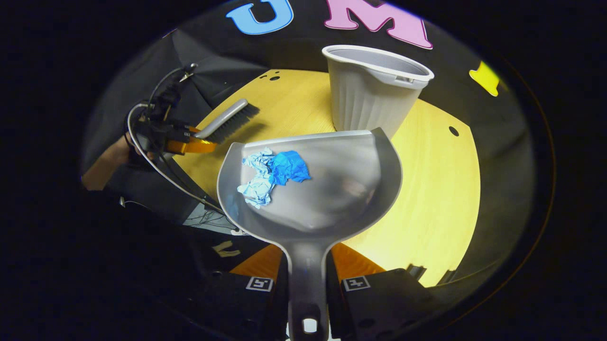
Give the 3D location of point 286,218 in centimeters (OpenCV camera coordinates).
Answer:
(-1.8, 5.2, 15.0)

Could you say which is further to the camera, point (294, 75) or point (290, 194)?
point (294, 75)

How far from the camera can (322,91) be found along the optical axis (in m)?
0.32

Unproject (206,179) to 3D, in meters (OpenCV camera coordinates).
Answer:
(-0.196, 0.011, 0.256)

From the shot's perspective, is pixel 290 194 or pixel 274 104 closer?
pixel 290 194

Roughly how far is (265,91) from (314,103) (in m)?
0.16

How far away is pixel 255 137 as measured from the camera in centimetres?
27.7

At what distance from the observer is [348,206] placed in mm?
147

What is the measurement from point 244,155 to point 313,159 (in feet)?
0.30

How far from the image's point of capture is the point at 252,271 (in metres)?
0.07

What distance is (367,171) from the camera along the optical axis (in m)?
0.16

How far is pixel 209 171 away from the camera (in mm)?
263

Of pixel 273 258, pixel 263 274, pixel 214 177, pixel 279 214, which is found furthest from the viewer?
pixel 214 177

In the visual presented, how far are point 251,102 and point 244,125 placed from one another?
10.0 cm

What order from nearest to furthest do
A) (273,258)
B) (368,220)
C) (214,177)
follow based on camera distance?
(273,258)
(368,220)
(214,177)

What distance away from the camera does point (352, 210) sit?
0.14 meters

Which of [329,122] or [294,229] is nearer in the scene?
[294,229]

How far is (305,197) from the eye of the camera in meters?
0.16

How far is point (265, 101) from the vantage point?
327 mm

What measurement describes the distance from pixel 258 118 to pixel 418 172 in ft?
1.09

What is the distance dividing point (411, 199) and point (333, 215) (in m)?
0.13

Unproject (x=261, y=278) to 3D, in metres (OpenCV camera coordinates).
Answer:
(-0.023, 0.064, 0.061)
